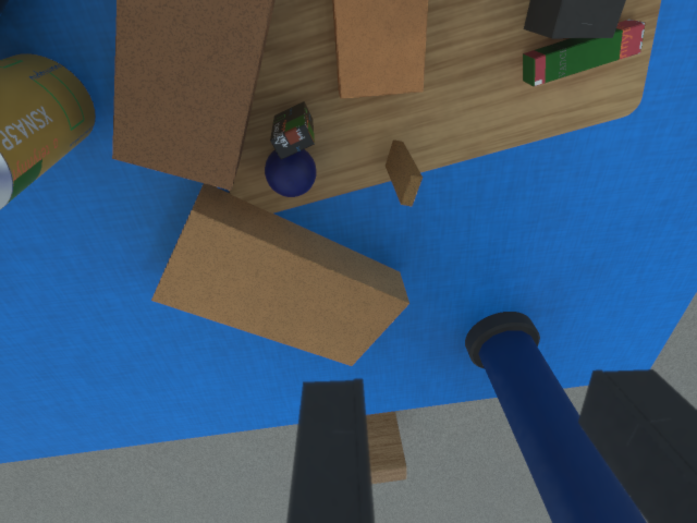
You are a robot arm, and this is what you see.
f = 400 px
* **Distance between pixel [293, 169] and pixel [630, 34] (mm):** 269 millimeters
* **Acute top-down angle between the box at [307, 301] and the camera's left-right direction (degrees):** 32°
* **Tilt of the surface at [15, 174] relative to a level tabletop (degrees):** 88°
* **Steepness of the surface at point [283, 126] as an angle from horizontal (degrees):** 90°
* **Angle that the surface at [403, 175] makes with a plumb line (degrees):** 0°
